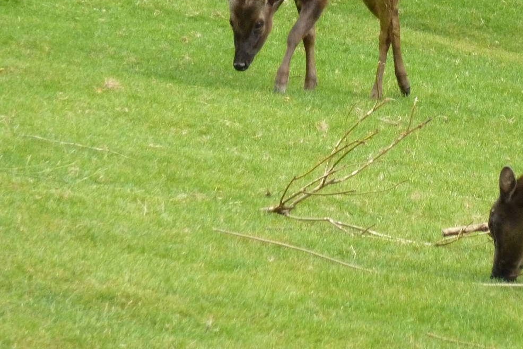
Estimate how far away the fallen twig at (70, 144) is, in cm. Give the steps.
Opposite edges: (25, 135), (127, 155)
True size ≈ 32.4 cm
Apparent size = sqrt((127 - 25)^2 + (155 - 135)^2) = 104 px
Focal length ≈ 7340 px
Depth = focal length * true size / apparent size = 7340 * 32.4 / 104 = 2286.7 cm
